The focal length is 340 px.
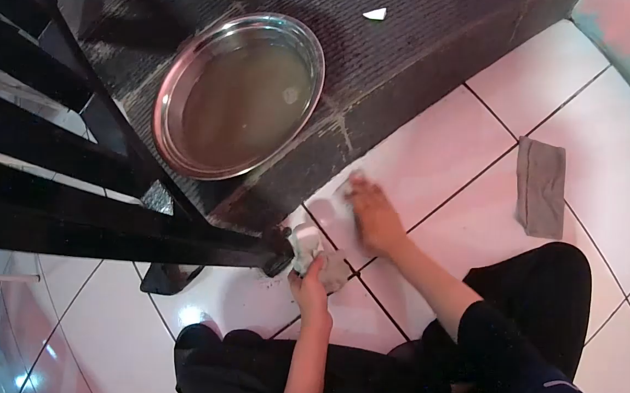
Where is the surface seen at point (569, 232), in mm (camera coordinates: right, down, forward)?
(466, 56, 492)

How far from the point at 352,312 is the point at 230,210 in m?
0.275

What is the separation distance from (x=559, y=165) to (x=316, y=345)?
545 mm

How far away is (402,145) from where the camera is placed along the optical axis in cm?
60.6

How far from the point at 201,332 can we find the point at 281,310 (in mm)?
180

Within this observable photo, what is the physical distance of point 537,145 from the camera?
540mm

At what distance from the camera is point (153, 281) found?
0.629 metres

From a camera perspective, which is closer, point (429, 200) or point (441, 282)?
point (441, 282)

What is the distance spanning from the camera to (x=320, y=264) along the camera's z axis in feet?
1.679

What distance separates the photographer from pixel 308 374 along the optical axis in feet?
1.351

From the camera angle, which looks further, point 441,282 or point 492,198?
point 492,198

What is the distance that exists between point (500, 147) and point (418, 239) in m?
0.239

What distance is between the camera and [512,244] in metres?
0.514

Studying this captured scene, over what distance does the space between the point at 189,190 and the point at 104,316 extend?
483 millimetres

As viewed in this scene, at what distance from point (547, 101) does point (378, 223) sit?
44.4 centimetres

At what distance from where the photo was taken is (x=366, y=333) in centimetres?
54.5

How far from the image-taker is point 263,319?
597mm

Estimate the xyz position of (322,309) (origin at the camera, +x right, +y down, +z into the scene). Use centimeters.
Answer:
(0.8, 15.5, 44.9)

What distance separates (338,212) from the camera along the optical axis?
0.603 m

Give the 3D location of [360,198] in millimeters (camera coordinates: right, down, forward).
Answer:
(77, 3, 569)
